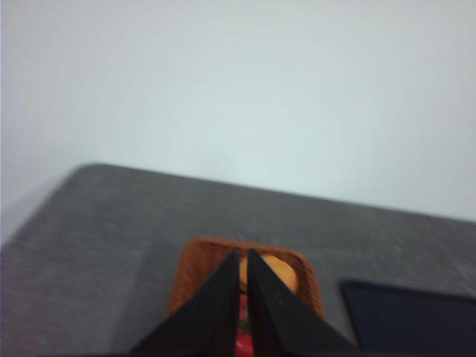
How far am I from the basket at (201, 260), measured at the fingertips? Distance from the claw tips to the basket at (201, 260) is estimated at 40.7 cm.
how much up/down does the arm need to go, in the gripper's own frame, to face the tomato at (245, 344) straight on According to the wrist camera, the tomato at (245, 344) sits relative to the claw's center line at 22.4 cm down.
